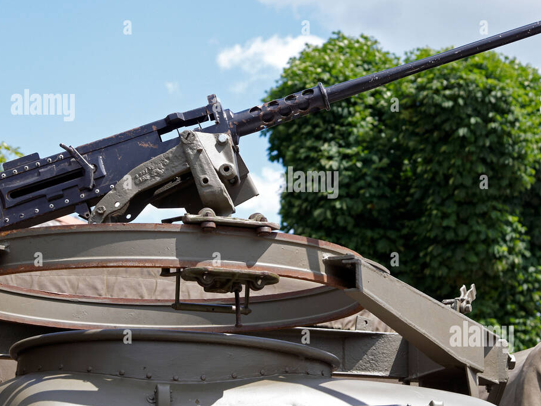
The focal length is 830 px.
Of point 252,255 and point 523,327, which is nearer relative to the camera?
point 252,255

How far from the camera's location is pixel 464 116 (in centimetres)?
1512

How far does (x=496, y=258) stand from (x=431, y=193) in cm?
172

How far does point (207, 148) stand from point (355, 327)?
1856 millimetres

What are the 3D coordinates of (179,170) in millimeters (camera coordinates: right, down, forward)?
(-427, -153, 3879)

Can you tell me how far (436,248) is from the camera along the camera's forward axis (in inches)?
588

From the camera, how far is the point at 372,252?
16356 millimetres

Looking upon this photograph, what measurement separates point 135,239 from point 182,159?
2.21 feet

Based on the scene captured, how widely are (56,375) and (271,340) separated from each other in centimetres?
89

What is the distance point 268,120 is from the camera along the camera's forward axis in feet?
14.6

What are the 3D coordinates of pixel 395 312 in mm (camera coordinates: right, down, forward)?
(528, 465, 3472)

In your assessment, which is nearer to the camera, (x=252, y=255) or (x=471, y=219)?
(x=252, y=255)

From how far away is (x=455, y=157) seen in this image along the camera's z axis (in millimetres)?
15186

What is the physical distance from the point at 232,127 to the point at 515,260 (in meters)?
11.8

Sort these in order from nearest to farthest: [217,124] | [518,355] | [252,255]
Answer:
[252,255]
[217,124]
[518,355]

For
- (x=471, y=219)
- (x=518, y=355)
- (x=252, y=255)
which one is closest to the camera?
(x=252, y=255)

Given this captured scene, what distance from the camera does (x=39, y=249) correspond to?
10.9 ft

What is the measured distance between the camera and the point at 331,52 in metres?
18.8

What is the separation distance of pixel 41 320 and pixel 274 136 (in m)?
13.8

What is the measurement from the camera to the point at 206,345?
344 centimetres

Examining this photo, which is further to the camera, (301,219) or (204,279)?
(301,219)

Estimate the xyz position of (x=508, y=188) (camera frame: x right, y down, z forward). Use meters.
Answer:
(4.44, -0.27, 15.26)

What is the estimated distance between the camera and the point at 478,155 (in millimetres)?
14989
